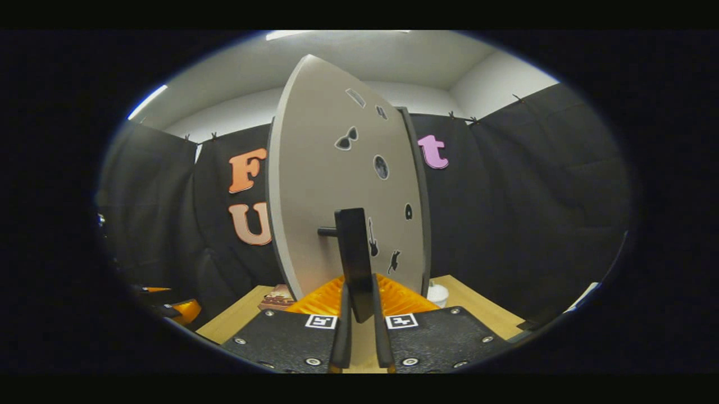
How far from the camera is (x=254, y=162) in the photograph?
0.857 metres

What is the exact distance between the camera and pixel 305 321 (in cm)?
6.8

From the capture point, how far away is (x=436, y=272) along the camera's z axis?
0.929m

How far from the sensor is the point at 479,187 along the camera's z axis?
2.888 ft

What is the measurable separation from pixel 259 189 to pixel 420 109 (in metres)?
1.327

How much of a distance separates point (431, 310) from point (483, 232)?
112.2 centimetres

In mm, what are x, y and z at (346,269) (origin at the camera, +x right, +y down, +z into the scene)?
(-11, 47, 127)

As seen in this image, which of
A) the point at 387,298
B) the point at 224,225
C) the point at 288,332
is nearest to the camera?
the point at 288,332

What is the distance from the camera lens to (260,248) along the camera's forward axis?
0.905 meters

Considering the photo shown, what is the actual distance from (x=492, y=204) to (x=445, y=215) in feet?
1.312

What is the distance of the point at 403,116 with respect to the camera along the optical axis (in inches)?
14.35

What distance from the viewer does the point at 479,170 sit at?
874mm

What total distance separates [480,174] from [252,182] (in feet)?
4.806

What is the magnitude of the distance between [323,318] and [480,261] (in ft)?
4.036

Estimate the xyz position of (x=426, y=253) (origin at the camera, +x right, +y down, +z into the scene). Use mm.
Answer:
(157, 102, 374)

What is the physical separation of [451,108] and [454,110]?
0.087ft

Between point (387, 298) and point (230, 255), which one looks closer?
point (387, 298)

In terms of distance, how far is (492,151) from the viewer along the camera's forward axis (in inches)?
30.55

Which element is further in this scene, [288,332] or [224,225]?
[224,225]

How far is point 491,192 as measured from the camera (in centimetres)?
85.7

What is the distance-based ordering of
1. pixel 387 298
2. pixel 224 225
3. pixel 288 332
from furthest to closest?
pixel 224 225
pixel 387 298
pixel 288 332

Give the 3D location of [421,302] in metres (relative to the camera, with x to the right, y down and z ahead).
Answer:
(0.041, 0.066, 0.094)
